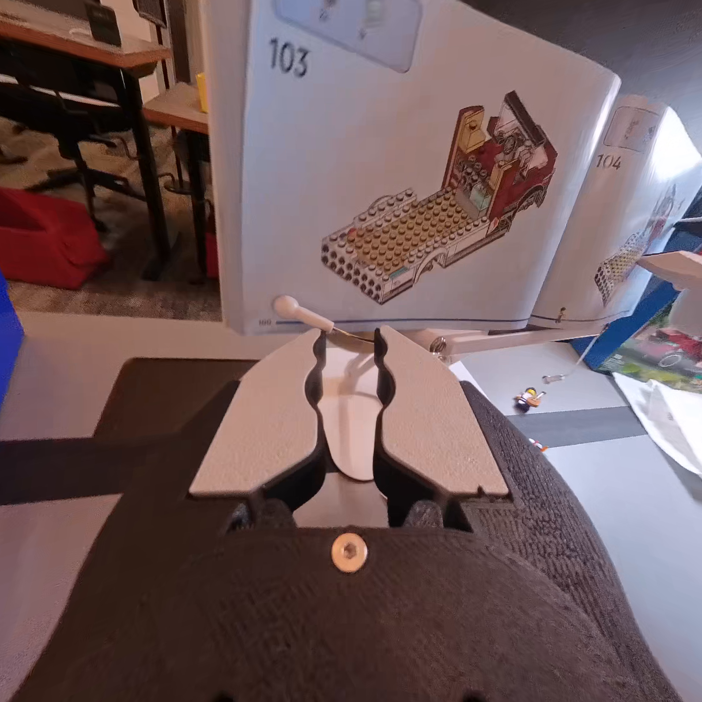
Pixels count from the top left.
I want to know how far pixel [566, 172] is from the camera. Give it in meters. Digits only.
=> 0.156
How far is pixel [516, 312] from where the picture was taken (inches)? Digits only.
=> 7.5
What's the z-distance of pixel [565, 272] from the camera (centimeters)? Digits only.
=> 19.3
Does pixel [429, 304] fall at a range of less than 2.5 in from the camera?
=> no
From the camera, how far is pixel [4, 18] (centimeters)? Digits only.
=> 85.2
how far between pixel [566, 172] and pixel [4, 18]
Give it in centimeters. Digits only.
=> 157.5
